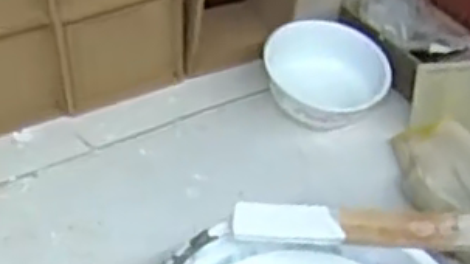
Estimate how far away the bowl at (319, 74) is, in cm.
83.4
